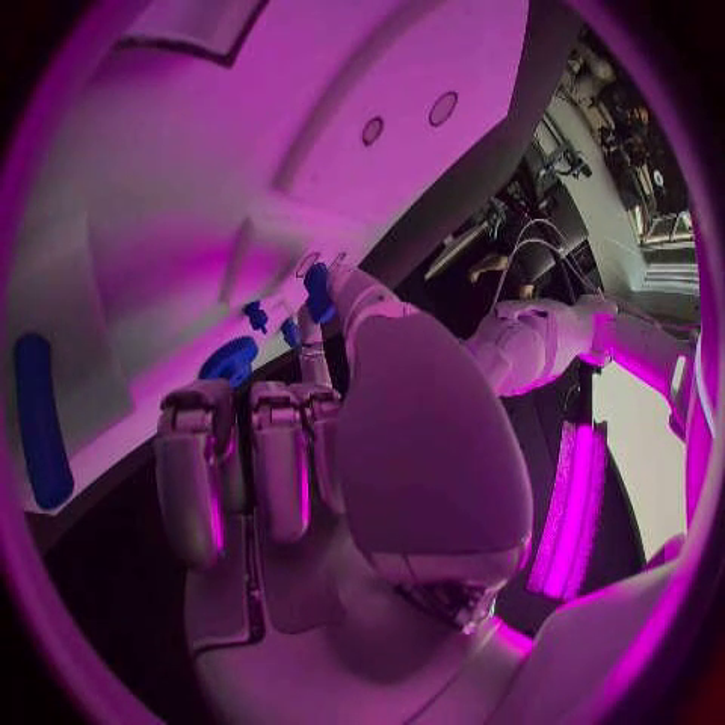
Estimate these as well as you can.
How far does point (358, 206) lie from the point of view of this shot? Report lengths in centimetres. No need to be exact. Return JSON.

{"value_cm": 12}

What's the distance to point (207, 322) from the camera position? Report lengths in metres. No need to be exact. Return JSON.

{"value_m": 0.11}

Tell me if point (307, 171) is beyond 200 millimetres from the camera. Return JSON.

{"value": false}

